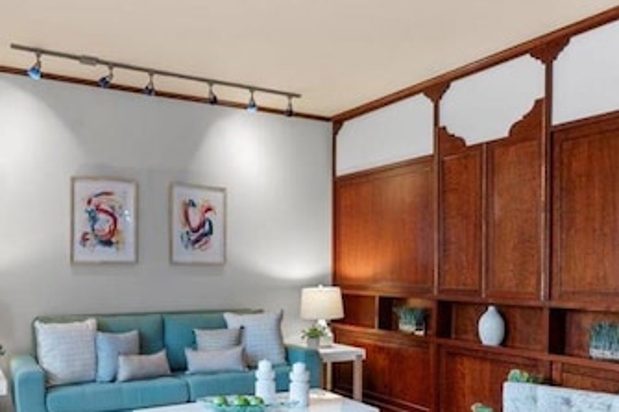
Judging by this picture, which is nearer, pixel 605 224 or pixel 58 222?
pixel 605 224

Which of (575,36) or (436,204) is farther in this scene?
(436,204)

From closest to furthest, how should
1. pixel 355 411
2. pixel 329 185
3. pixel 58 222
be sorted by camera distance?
pixel 355 411 → pixel 58 222 → pixel 329 185

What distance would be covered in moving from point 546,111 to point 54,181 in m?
3.50

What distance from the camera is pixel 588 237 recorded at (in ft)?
11.9

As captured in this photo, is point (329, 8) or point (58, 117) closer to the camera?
point (329, 8)

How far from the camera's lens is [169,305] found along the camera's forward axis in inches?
188

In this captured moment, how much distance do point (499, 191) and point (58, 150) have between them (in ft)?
10.7

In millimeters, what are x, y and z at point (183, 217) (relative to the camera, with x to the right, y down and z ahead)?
(-1075, 103, 4905)

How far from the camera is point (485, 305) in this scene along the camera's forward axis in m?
4.34

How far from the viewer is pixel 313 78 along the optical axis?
4.69m

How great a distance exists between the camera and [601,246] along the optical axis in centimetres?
354

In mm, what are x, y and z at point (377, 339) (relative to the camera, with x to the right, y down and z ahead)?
(589, 1174, 5079)

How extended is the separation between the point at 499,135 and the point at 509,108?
19 centimetres

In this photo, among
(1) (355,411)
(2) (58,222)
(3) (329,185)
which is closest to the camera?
(1) (355,411)

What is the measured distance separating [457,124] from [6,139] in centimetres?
335

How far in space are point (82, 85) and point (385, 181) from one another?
8.61 feet

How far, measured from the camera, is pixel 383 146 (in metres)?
5.29

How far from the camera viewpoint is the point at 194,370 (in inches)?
160

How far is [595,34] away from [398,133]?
1773 millimetres

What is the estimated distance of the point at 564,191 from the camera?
3785 millimetres

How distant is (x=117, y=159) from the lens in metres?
4.66

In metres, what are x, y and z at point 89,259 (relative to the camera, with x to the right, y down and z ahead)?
(-1.73, 0.42, 4.45)
